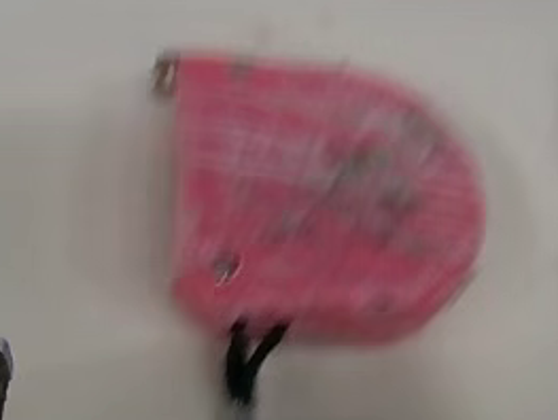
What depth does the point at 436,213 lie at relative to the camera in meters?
0.15

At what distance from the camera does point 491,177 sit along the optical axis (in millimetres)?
167

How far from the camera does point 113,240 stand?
5.53 inches

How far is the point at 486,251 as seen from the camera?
15.6 centimetres

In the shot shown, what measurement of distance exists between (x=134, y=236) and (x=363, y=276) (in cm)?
3.9

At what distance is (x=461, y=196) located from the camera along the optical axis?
0.515 feet

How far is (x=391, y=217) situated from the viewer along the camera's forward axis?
0.492ft

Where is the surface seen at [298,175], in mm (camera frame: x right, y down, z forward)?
(3, -6, 151)

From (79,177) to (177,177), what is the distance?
0.057ft

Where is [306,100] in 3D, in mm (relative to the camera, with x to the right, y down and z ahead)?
(5, -20, 162)

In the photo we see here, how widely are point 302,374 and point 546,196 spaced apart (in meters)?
0.07

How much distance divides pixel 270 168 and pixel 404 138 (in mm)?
28

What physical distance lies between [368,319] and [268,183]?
30 mm

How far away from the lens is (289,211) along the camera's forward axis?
14.6 centimetres

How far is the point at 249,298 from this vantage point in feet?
0.44

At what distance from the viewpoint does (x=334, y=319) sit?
137 mm

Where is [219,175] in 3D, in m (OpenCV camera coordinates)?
(-0.010, -0.006, 0.148)
